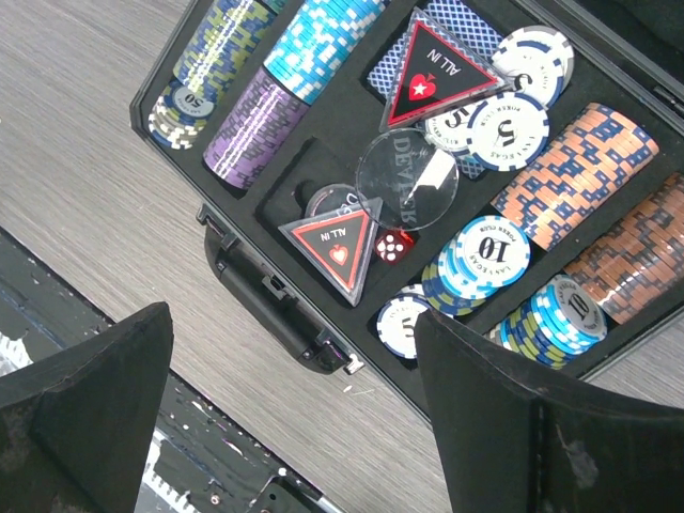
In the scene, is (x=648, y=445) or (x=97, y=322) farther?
(x=97, y=322)

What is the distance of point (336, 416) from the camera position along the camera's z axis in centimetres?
37.3

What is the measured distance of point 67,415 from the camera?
0.257ft

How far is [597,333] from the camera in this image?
254 mm

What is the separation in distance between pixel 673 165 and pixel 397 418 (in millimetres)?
239

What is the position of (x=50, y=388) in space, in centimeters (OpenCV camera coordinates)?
(-5.1, 2.3, 7.6)

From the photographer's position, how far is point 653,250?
229mm

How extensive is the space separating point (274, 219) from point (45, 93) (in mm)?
276

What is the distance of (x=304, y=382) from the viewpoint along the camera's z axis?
0.377 metres

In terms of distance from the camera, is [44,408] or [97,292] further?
[97,292]

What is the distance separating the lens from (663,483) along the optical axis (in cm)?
5.6

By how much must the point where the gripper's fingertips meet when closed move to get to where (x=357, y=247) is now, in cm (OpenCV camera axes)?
(2.5, -2.5, 14.2)

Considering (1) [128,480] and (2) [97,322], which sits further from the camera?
(2) [97,322]

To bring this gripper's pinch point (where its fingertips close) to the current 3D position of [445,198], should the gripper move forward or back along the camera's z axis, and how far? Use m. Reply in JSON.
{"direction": "forward", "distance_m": 0.113}

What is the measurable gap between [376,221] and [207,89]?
13.7 centimetres

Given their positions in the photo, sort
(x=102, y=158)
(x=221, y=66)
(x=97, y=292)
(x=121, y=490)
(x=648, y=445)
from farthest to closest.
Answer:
(x=97, y=292) → (x=102, y=158) → (x=221, y=66) → (x=121, y=490) → (x=648, y=445)

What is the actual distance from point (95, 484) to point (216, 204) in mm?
240

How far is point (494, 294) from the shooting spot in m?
0.274

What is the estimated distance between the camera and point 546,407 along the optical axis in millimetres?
75

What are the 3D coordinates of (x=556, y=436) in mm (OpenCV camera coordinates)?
(32, 27, 71)

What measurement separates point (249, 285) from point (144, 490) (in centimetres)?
27.3

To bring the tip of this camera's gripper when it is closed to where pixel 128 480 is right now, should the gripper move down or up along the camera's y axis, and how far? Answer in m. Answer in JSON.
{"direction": "down", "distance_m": 0.035}

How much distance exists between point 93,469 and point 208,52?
25.7cm

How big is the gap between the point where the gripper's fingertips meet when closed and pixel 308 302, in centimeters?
15.6

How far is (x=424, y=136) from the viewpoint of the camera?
0.871ft

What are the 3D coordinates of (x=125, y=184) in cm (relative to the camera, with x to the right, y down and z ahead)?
(-19.2, -6.4, 39.4)

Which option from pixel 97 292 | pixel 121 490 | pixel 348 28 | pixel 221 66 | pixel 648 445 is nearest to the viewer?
pixel 648 445
